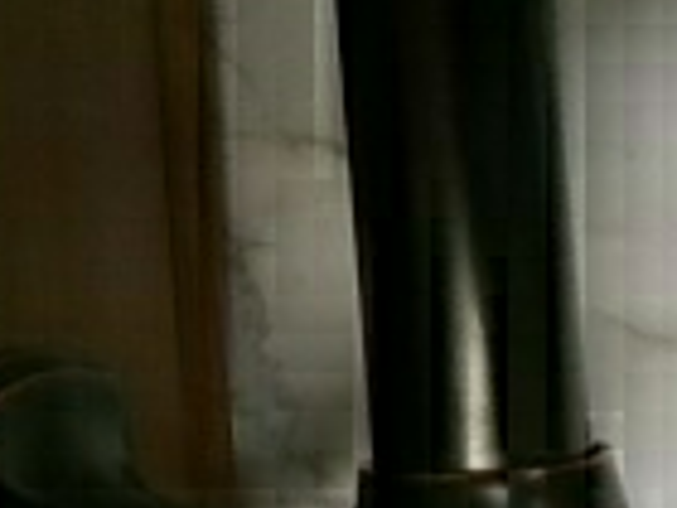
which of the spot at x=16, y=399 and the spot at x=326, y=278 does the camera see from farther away spot at x=326, y=278
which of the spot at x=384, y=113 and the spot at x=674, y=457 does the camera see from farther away spot at x=674, y=457
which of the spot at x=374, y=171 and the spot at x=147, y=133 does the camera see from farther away spot at x=147, y=133
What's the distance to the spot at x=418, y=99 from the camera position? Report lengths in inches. 5.4
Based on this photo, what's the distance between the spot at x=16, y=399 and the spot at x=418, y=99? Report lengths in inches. 1.9
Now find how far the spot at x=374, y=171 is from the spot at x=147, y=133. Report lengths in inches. 2.8
